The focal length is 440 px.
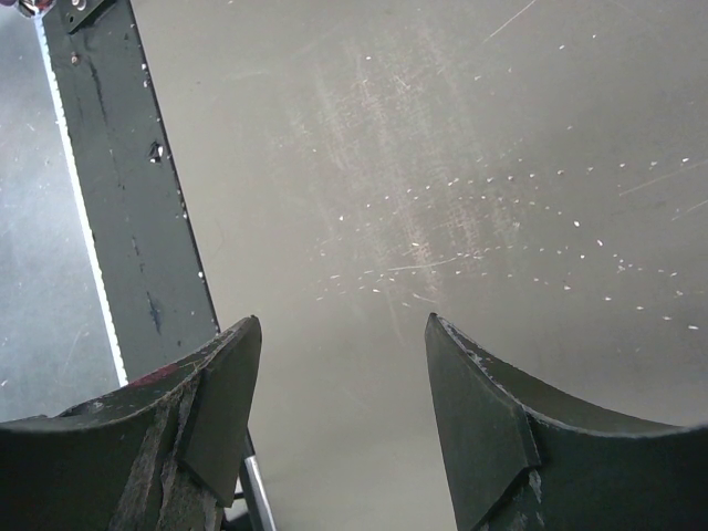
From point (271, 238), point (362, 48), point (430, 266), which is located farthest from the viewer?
point (271, 238)

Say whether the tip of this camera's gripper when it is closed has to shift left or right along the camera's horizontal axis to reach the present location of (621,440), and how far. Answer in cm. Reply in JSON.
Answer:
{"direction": "right", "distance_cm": 3.1}

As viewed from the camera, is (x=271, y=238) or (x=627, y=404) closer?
(x=627, y=404)

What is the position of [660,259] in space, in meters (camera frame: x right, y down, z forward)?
(0.161, -0.005, 0.225)

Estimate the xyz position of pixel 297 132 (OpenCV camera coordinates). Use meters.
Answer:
(-0.042, -0.102, 0.323)

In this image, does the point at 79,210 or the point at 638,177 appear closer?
the point at 638,177

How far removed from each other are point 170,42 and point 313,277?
9.98 inches

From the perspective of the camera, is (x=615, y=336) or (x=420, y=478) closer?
(x=615, y=336)

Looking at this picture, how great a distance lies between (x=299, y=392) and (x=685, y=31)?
0.316m

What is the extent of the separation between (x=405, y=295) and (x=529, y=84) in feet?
0.485

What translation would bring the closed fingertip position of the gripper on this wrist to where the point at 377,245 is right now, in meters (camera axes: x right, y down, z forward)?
(0.020, -0.037, 0.146)

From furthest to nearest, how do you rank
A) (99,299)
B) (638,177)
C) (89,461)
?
(99,299)
(638,177)
(89,461)

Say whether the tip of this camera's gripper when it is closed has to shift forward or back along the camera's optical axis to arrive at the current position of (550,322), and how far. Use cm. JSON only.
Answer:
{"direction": "forward", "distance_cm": 9.9}

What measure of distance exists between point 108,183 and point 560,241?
388mm

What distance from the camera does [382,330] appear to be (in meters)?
0.293

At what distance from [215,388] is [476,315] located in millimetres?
199

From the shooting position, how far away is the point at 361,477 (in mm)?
299

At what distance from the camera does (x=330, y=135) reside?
311 millimetres

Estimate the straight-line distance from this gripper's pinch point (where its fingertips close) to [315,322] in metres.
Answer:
0.169

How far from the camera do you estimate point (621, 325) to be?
0.763 feet

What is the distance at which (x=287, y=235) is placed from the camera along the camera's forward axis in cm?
32.7

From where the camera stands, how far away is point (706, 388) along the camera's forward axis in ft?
0.711

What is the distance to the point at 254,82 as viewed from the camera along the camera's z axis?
13.38 inches

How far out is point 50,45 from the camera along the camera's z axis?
17.64 inches

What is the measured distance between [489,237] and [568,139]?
69 millimetres

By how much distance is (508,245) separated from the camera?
10.16 inches

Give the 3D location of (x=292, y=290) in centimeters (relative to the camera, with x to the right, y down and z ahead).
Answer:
(-4.6, 1.6, 32.4)
